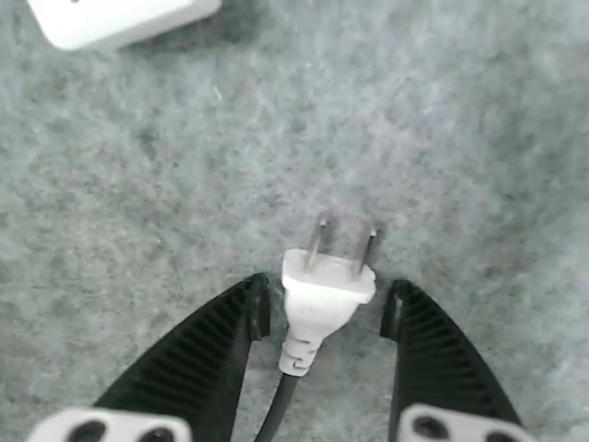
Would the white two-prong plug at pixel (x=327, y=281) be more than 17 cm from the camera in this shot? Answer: no
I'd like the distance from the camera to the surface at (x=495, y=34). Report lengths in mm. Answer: approximately 88 mm
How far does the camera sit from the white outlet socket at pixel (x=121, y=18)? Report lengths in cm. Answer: approximately 7.2 cm
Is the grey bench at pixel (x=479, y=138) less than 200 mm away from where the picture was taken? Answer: yes
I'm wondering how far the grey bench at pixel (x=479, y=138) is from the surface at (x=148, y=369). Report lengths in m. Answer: approximately 0.089 m
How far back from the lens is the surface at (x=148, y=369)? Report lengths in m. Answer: approximately 0.086 m
